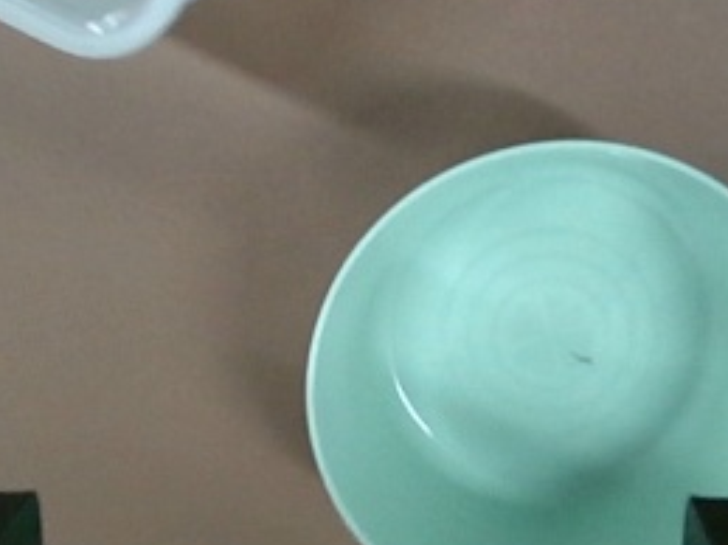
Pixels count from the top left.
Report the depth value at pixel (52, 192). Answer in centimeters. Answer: 29.1 centimeters
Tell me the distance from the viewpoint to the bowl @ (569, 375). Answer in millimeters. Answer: 292 millimeters
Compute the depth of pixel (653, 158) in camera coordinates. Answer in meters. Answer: 0.256 meters
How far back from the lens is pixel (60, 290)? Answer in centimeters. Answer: 29.8 centimeters
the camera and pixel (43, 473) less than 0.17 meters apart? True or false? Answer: false
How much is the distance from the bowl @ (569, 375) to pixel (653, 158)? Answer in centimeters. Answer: 6.7 centimeters
